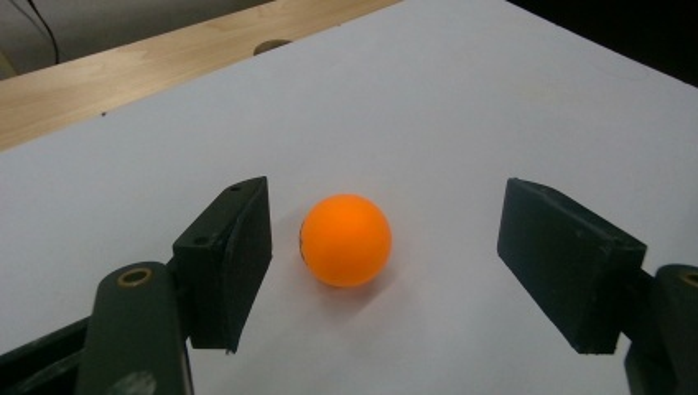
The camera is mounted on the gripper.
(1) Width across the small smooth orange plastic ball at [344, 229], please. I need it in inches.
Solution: The small smooth orange plastic ball at [344, 229]: about 1.5 inches.
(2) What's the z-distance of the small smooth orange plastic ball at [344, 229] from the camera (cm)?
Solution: Close to 14.3 centimeters.
